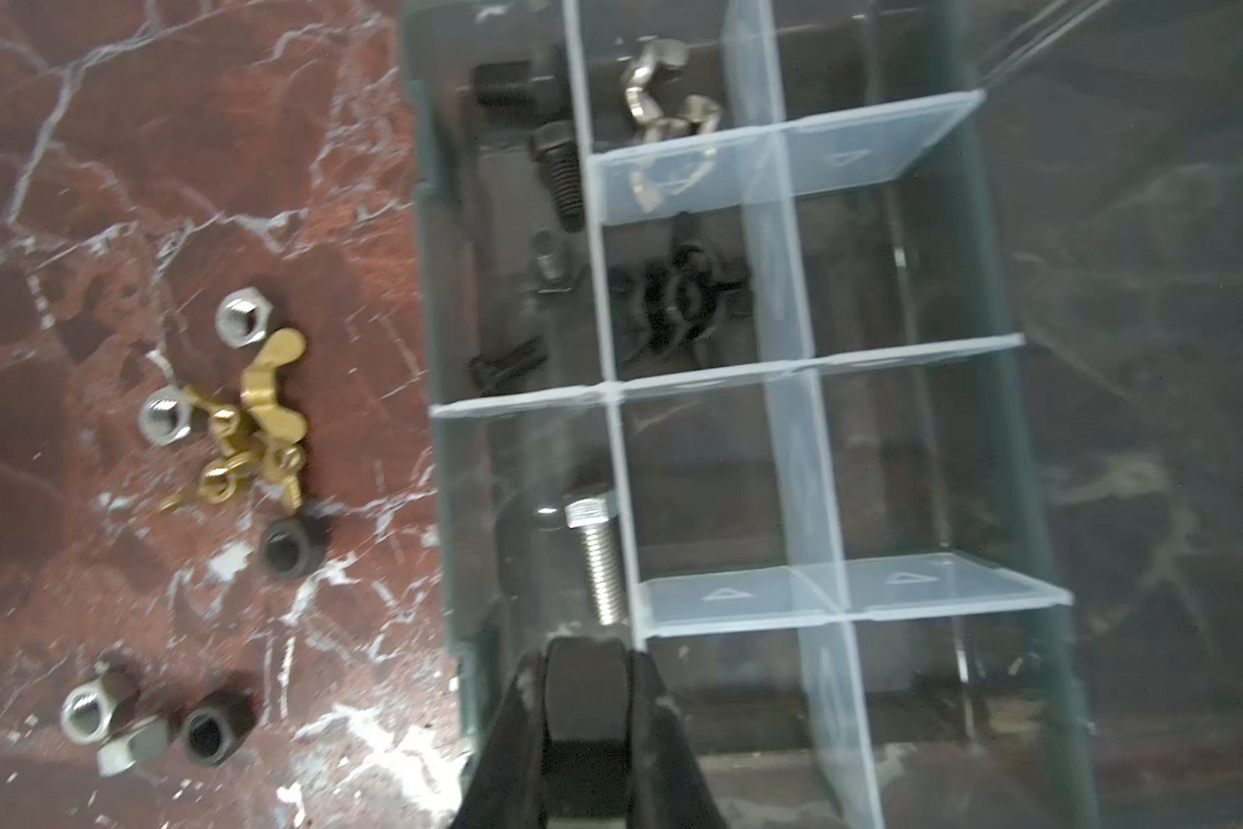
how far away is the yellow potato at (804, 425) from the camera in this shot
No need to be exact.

no yellow potato in view

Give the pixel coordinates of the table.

(119, 172)

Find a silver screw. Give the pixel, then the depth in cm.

(599, 557), 20 cm

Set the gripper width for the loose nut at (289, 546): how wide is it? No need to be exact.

3 cm

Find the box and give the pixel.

(437, 265)

